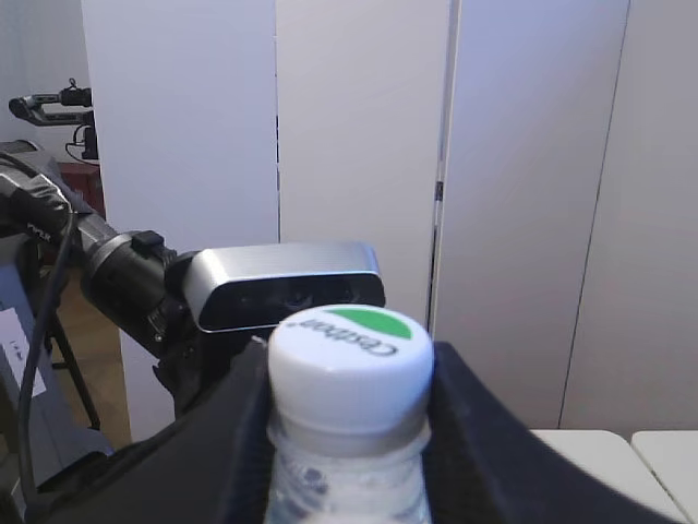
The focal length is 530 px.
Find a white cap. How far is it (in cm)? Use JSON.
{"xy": [350, 366], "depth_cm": 9.4}
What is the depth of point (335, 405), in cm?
9.3
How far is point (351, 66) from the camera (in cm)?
127.3
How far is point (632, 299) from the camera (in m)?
1.490
